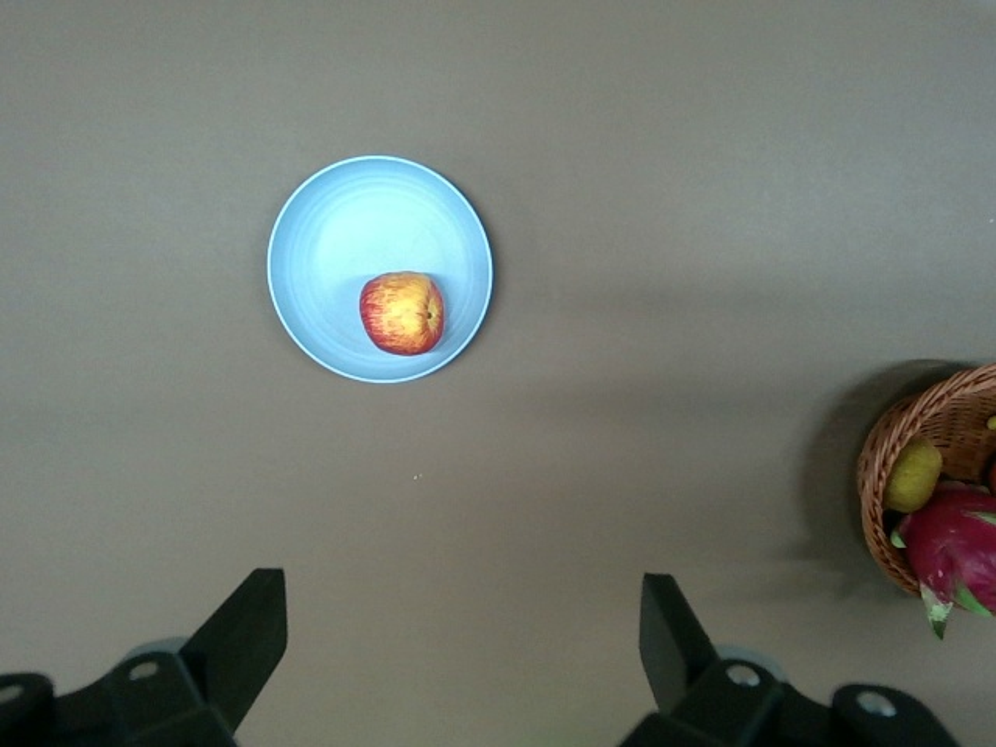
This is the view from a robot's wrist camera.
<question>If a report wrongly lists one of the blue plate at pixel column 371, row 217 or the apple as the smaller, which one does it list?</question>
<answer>the blue plate</answer>
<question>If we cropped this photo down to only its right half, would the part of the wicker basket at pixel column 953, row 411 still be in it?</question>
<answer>yes</answer>
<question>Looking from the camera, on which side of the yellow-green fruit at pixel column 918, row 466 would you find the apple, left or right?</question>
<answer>left</answer>
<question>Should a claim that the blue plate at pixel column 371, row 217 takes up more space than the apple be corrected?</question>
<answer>no</answer>
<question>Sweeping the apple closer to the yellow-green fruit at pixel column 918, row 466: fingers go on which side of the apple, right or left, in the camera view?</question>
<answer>left</answer>
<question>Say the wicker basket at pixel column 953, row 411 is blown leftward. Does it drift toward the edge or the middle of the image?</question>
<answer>the middle</answer>
